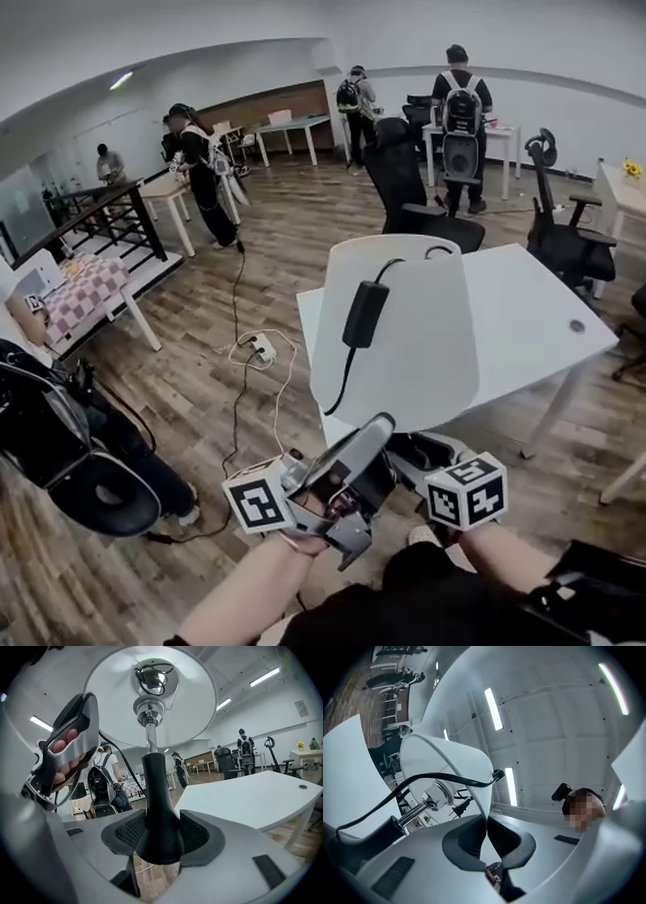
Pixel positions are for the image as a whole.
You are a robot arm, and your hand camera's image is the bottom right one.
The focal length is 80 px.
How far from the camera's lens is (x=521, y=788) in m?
2.76

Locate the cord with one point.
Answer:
(426,775)

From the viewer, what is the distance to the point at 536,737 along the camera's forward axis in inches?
74.95

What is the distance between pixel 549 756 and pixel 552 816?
7.473ft

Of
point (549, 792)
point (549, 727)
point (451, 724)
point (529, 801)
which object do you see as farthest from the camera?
point (451, 724)

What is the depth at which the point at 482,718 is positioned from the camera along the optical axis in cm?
256.7

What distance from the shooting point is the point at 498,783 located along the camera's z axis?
318.2 cm

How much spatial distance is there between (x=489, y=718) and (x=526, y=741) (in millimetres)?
1563

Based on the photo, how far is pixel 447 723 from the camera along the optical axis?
3.48 metres

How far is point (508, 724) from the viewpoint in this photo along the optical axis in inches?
86.57

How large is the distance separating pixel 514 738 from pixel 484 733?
1216mm

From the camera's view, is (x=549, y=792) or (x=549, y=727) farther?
(x=549, y=792)

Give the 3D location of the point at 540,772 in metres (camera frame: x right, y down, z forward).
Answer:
(1.806, -0.094, 2.205)

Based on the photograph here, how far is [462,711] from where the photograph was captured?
2761mm

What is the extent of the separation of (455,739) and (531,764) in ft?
11.90

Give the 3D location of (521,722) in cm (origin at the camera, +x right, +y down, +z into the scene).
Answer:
(112.2, -165.5, 195.9)

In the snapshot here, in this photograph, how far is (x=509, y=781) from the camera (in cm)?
201.4
